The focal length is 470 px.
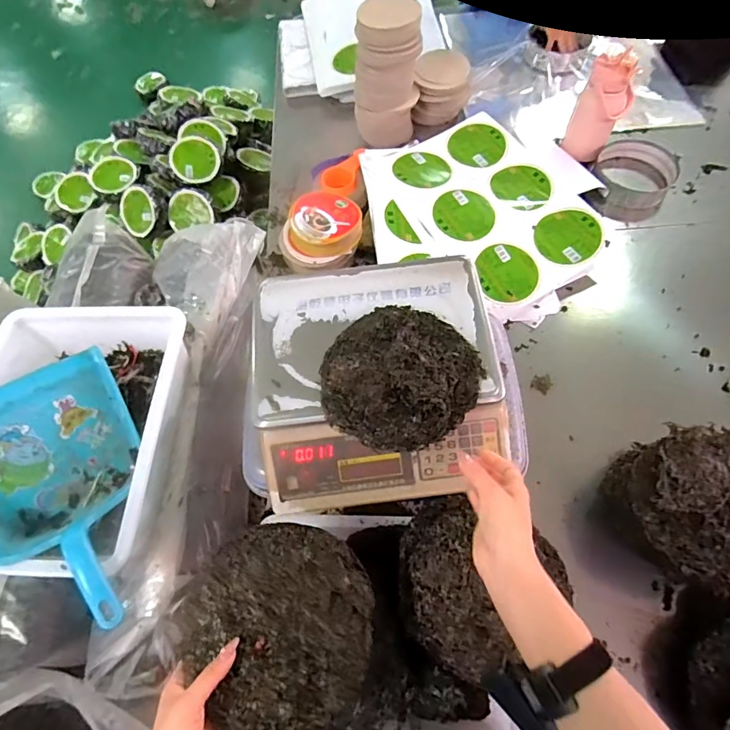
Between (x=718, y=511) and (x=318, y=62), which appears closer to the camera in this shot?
(x=718, y=511)

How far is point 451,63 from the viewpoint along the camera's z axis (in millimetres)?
1159

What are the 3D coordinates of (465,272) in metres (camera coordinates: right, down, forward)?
(0.142, -0.131, 0.658)

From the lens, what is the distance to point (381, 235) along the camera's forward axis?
956mm

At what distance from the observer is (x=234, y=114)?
5.779 ft

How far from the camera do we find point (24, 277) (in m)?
1.65

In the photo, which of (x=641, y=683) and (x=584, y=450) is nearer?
(x=641, y=683)

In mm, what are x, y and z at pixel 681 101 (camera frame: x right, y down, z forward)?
(838, -697, 1235)

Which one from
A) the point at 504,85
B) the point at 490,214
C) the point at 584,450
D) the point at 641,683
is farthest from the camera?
the point at 504,85

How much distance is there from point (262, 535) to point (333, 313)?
0.968 ft

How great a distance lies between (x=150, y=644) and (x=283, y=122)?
1.24 metres

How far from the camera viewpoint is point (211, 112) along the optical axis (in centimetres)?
169.1

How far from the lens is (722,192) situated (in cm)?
108.2

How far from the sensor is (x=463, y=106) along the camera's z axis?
1170 mm

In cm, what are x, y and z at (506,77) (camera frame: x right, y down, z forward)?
(42.3, -86.2, 139.6)

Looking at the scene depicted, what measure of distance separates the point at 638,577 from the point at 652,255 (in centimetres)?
66.2

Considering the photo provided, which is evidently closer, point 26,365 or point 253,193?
point 26,365

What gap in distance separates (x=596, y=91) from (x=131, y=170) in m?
1.30

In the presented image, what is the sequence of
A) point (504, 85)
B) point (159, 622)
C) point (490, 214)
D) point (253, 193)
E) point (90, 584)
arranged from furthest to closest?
1. point (253, 193)
2. point (504, 85)
3. point (490, 214)
4. point (159, 622)
5. point (90, 584)

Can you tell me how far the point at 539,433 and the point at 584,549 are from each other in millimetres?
210

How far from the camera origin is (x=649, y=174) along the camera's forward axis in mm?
1075

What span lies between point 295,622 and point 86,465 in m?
0.35

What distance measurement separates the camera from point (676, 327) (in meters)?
0.93
